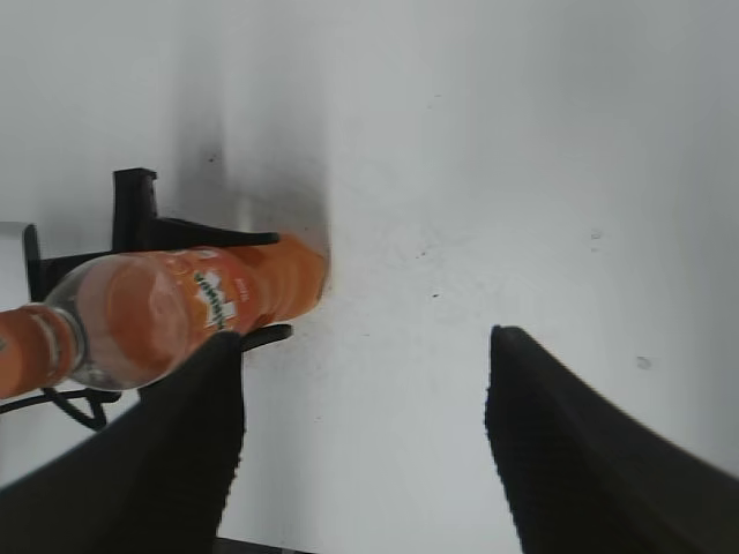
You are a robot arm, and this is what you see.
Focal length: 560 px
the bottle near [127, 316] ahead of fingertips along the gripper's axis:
99 millimeters.
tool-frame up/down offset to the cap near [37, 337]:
Down: 32 millimeters.
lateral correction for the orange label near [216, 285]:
Left.
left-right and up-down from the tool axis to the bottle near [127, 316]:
Left: 93 millimeters / down: 42 millimeters.
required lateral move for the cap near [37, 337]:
Left.
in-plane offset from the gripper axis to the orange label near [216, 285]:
Left: 68 millimeters / down: 50 millimeters.
